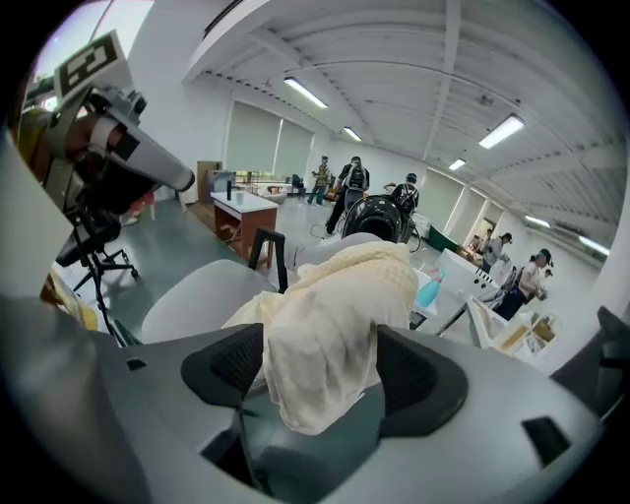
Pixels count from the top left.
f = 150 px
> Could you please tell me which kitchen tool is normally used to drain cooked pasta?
A colander
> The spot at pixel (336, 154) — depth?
4.76 metres
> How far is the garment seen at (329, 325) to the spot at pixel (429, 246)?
5.61 metres
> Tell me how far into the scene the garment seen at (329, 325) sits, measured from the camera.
0.10 metres
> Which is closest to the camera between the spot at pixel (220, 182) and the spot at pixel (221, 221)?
The spot at pixel (221, 221)
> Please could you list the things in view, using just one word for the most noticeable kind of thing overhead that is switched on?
Lights
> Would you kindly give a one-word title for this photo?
Workshop
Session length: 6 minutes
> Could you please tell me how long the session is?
6 minutes
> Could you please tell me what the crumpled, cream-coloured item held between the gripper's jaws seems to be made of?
Soft fabric
